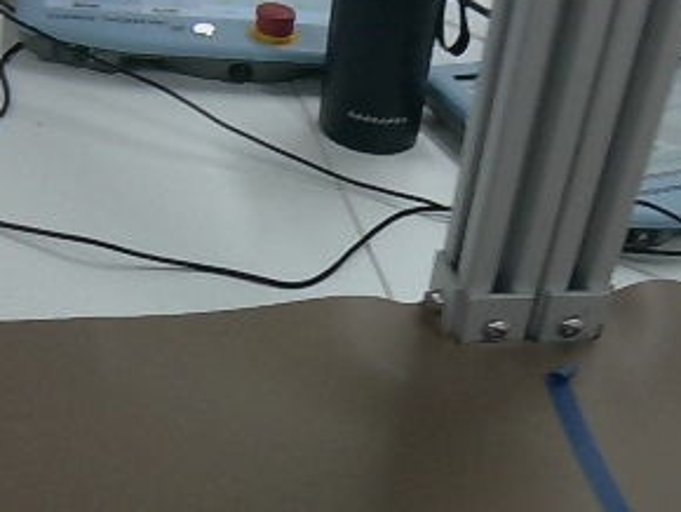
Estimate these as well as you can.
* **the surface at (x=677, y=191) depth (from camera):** 70 cm.
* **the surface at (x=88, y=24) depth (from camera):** 80 cm.
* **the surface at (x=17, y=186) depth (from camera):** 67 cm.
